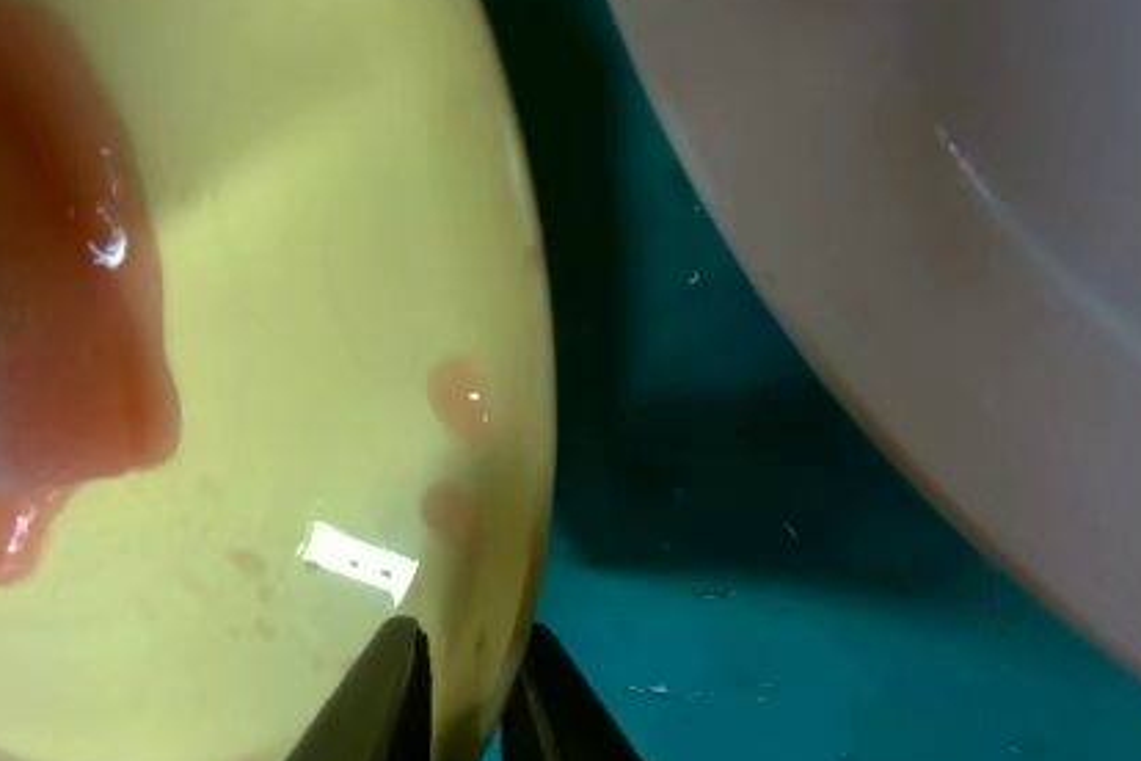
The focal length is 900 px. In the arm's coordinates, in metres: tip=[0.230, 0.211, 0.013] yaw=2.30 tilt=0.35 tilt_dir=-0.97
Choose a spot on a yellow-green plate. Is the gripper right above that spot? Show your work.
Yellow-green plate: at (81, 704)
Spot straight below the gripper: (473, 648)
Offset right in the image ≈ -0.067 m
Offset up in the image ≈ -0.037 m
Image right, in the arm's axes = (cos(yaw), sin(yaw)) = (cos(2.30), sin(2.30)) = (-0.666, 0.746)
Image up, in the arm's axes = (-sin(yaw), cos(yaw)) = (-0.746, -0.666)
Move = offset right × image right + offset up × image up = -0.067 × (-0.666, 0.746) + (-0.037) × (-0.746, -0.666) = (0.072, -0.025) m
Goal = tip + move = (0.230, 0.211) + (0.072, -0.025) = (0.302, 0.186) m
Length of the move = √(0.072² + (-0.025)²) = 0.076 m
Lined up (within 0.02 m)? 0.076 ≥ 0.02, so no
